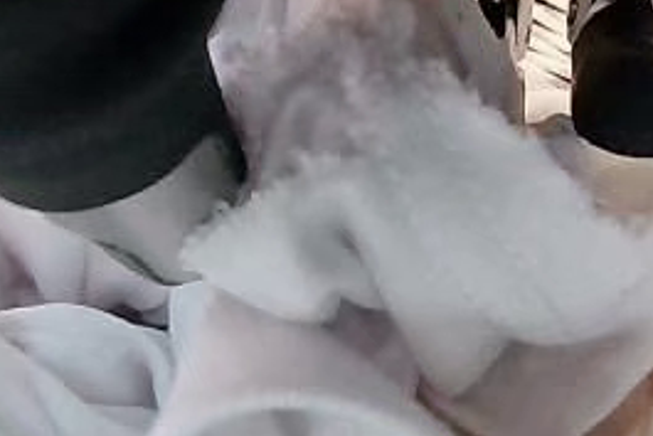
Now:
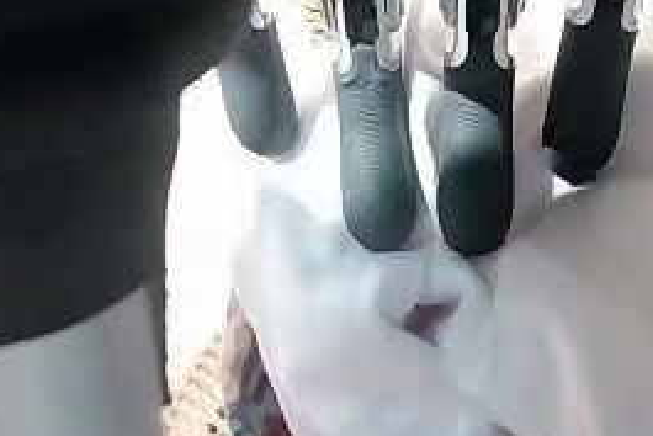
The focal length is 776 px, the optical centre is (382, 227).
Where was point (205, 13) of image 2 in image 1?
on the gripper
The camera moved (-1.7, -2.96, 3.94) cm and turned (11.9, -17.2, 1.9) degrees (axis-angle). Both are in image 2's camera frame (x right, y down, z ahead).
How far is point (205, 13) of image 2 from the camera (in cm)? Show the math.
In image 1: it moves with the camera, so can't triangulate
Depth by eye ≈ 6.2 cm
